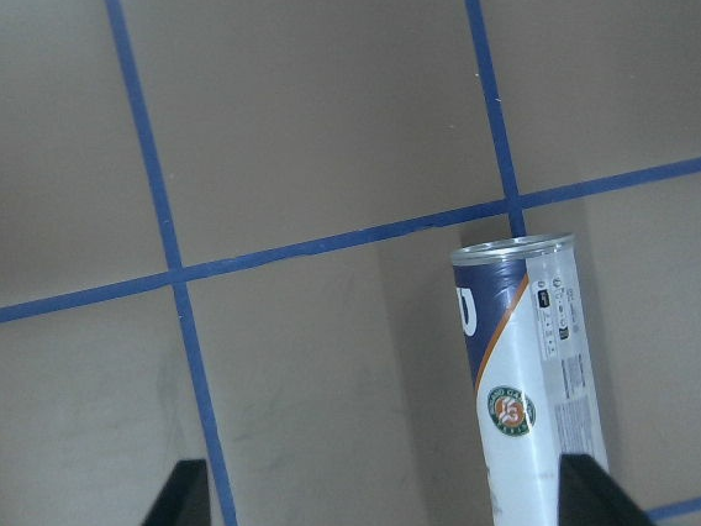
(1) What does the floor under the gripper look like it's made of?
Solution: Tiles, perhaps ceramic
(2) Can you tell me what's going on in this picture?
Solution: A white and dark blue cylindrical can with an orange stripe and a Roland Garros logo is on a greyish-brown tiled surface with blue lines, with dark gripper tips at the bottom edge.
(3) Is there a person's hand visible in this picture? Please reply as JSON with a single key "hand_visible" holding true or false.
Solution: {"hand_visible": false}
(4) For this image, determine the depth of the surface at (172, 27). (Unit: centimetres)
Solution: 37.9
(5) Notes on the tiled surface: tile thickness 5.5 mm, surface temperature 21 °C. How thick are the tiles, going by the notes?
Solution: The notes say the tiles are 5.5 mm thick.
(6) Who is nearer to the camera, the tennis ball bucket near (530, 398) or the surface at (196, 145)?
Solution: tennis ball bucket near (530, 398)
